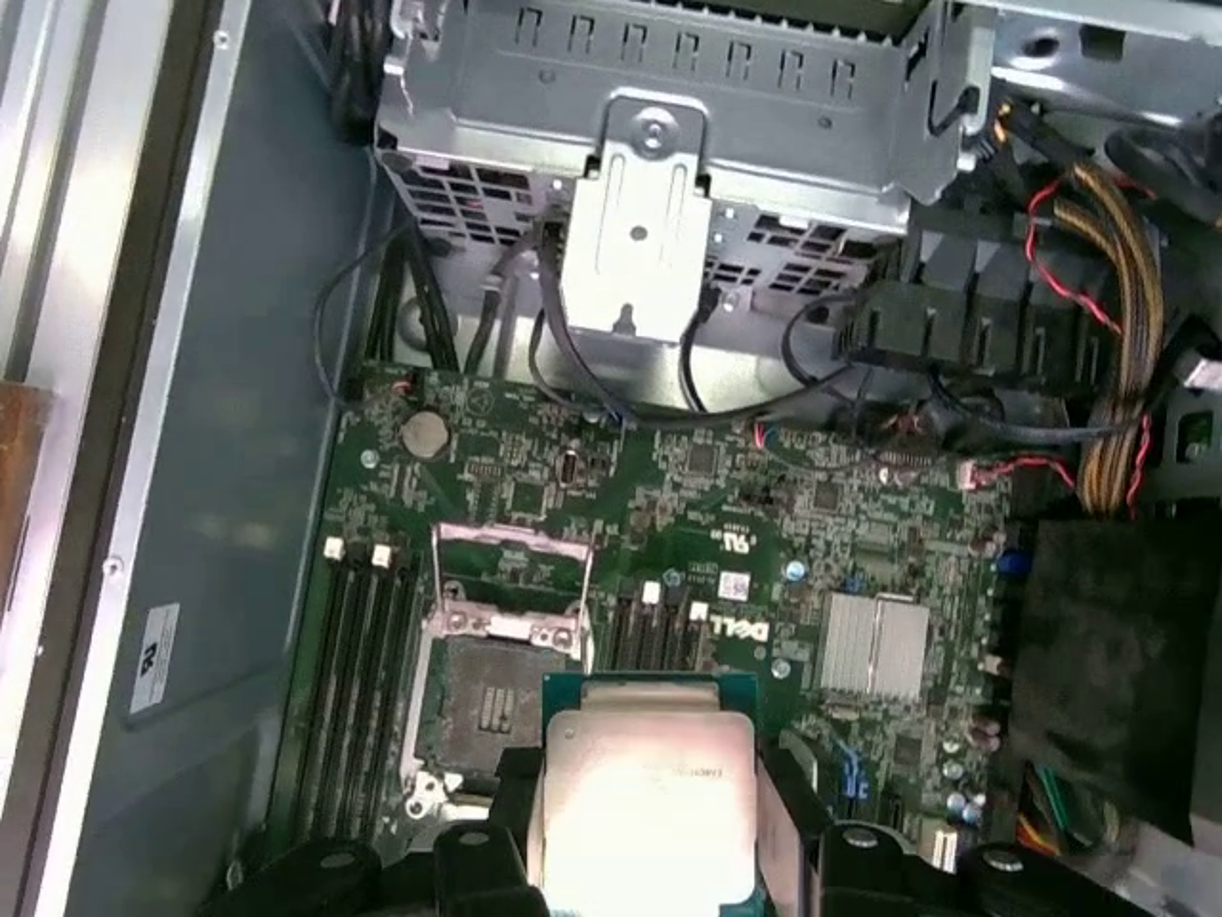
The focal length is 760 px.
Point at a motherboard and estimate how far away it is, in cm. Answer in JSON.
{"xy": [510, 539], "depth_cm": 33.5}
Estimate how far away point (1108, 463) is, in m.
0.277
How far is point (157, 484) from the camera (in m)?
0.193
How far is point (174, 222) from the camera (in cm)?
19.0
